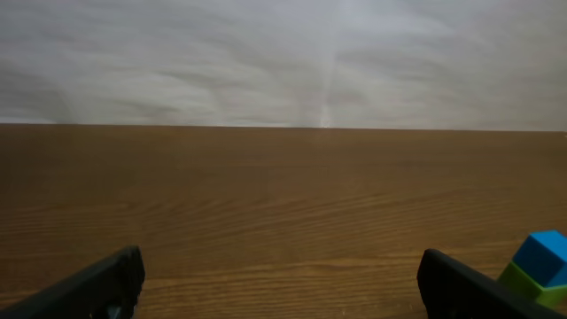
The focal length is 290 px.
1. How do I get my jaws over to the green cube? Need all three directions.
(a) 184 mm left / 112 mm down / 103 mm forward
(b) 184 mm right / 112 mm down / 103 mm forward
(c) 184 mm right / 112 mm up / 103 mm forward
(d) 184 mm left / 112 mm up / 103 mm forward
(b) 184 mm right / 112 mm down / 103 mm forward
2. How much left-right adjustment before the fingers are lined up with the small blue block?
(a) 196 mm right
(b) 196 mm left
(a) 196 mm right
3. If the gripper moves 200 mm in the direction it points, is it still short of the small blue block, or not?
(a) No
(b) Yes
(a) No
